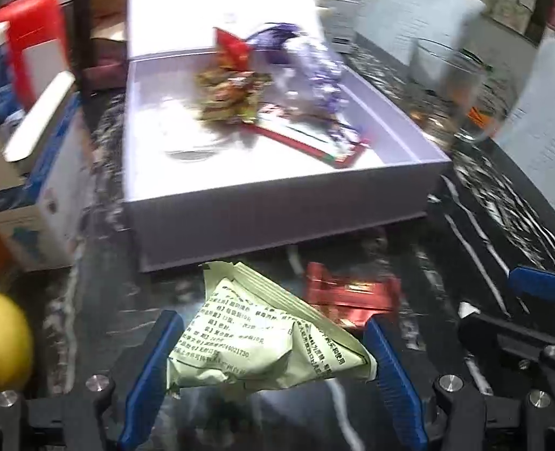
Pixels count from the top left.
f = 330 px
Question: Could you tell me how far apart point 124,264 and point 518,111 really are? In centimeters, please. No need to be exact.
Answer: 75 cm

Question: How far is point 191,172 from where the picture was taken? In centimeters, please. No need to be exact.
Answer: 26 cm

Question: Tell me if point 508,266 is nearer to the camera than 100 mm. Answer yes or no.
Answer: no

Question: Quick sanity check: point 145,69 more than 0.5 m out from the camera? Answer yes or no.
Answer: no

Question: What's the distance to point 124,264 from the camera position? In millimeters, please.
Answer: 198 mm

